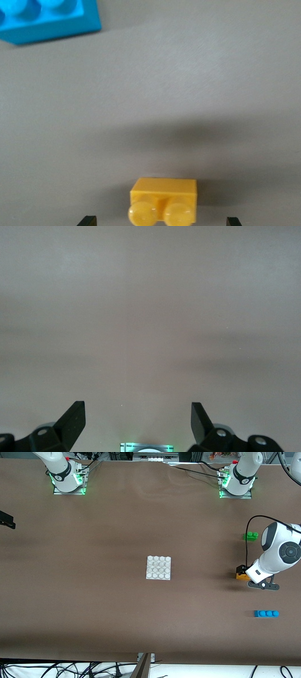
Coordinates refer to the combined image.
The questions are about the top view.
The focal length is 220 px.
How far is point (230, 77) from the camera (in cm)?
21.7
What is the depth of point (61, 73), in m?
0.23
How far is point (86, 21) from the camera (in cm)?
19.7
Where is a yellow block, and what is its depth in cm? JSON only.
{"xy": [163, 203], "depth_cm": 20.4}
